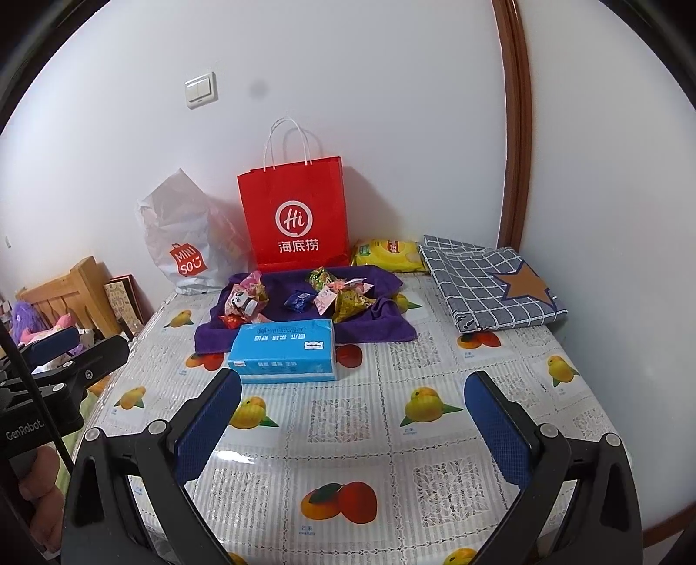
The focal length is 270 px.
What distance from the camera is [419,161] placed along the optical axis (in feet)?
1.953

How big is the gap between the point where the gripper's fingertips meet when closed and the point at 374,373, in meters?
0.275

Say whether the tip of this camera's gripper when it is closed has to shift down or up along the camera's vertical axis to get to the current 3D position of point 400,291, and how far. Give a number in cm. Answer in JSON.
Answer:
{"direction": "up", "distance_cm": 4.6}

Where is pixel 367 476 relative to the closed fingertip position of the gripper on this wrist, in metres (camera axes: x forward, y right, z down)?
(0.125, 0.015, 0.168)

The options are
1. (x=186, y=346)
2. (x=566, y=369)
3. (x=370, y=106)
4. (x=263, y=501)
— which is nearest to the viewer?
(x=263, y=501)

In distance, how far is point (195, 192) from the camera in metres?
0.504

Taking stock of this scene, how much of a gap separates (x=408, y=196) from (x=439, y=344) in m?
0.404

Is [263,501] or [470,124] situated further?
[470,124]

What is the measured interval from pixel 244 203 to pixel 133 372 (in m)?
0.437

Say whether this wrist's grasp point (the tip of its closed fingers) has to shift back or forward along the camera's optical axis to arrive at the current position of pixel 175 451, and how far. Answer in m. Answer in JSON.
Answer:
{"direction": "back", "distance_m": 0.074}

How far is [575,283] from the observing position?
0.427 m

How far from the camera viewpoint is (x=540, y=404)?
0.290m

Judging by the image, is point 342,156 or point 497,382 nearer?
point 497,382

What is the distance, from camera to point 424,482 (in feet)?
0.786

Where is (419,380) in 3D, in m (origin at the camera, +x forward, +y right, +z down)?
(0.373, 0.097, 0.124)

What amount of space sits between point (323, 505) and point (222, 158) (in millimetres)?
734

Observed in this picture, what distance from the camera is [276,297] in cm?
57.5

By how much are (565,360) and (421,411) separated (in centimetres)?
28.5

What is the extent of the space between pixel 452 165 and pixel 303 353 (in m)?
0.579

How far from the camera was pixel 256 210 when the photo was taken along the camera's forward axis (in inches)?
21.49

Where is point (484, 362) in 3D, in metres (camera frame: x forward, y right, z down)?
(0.382, 0.209, 0.106)

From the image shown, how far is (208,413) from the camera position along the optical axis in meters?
0.076

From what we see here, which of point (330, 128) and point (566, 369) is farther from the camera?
point (330, 128)

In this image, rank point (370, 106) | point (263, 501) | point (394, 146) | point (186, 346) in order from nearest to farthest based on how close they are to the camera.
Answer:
1. point (263, 501)
2. point (186, 346)
3. point (370, 106)
4. point (394, 146)

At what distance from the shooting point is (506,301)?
47.3 cm

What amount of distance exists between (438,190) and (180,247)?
26.01 inches

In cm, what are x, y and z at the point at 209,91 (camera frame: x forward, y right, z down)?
(44.4, -35.5, -50.7)
